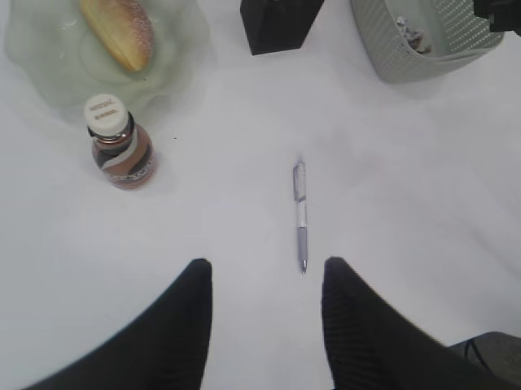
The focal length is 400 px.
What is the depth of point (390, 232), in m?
0.515
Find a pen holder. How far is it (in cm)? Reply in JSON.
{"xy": [278, 24], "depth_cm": 48.2}
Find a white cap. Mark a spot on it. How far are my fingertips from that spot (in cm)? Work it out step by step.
Where the fingertips would meet: at (268, 287), depth ≈ 12.0 cm
White cap: at (106, 114), depth ≈ 31.9 cm
Ahead = object depth - fingertip depth = 31.9 - 12.0 = 19.9 cm
Right of the fingertips ≈ -12.5 cm
Down from the fingertips ≈ -8.5 cm
Distance = √(ahead² + right² + down²) = √(19.9² + (-12.5)² + (-8.5)²) = 25.0 cm
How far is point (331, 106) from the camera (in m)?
0.544
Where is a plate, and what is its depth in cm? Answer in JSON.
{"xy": [51, 42], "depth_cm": 47.7}
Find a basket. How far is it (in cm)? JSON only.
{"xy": [460, 36], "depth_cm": 57.2}
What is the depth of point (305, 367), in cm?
45.7
